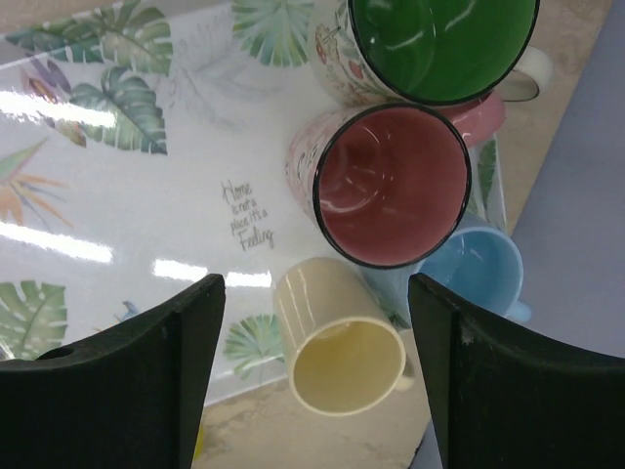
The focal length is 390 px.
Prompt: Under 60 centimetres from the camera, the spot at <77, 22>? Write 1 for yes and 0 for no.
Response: 1

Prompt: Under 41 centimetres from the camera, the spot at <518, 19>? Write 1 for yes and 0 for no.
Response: 1

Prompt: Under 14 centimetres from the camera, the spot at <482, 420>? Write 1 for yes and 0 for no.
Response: 1

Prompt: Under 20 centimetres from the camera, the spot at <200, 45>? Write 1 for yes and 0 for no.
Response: 0

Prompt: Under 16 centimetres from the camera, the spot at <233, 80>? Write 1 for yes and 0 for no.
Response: 0

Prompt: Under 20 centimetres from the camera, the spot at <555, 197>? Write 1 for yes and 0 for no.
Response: 0

